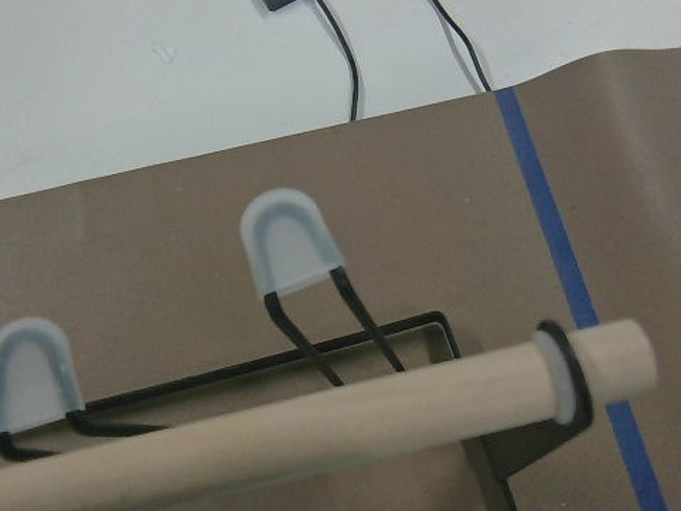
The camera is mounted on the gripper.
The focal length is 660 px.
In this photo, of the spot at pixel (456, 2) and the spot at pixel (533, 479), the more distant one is the spot at pixel (456, 2).
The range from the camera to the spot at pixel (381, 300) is 31.3 centimeters.
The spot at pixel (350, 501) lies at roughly 27.5 centimeters from the camera.
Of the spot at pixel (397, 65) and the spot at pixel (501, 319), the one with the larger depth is the spot at pixel (397, 65).
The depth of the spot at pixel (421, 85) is 48.5 centimeters.
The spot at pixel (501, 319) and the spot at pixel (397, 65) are 25.9 centimeters apart.
